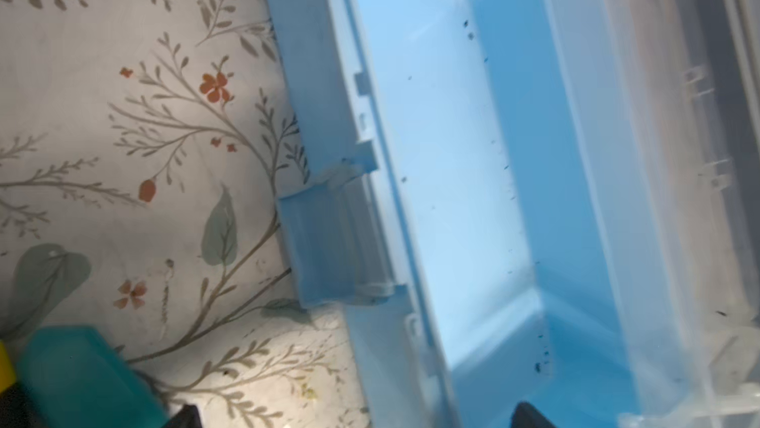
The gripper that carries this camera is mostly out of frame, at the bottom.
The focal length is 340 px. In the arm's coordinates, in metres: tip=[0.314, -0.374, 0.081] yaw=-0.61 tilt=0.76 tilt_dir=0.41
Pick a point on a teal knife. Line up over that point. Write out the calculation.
Teal knife: pixel (80, 382)
Going straight down, the gripper lands at: (286, 374)
Gap right in the picture ≈ -0.073 m
Gap up in the picture ≈ 0.006 m (measured in the arm's xy plane; from this camera angle, the point appears below the landing spot)
Picture right, in the arm's axes = (cos(yaw), sin(yaw)) = (cos(-0.61), sin(-0.61)) = (0.820, -0.573)
Picture up, in the arm's axes = (-sin(yaw), cos(yaw)) = (0.573, 0.820)
Move = gap right * picture right + gap up * picture up = -0.073 * (0.820, -0.573) + 0.006 * (0.573, 0.820) = (-0.056, 0.047) m
New position = tip + move = (0.314, -0.374) + (-0.056, 0.047) = (0.258, -0.327) m
Length of the move = sqrt((-0.056)^2 + 0.047^2) = 0.073 m
Lined up to begin with (within 0.02 m)? 0.073 >= 0.02, so no
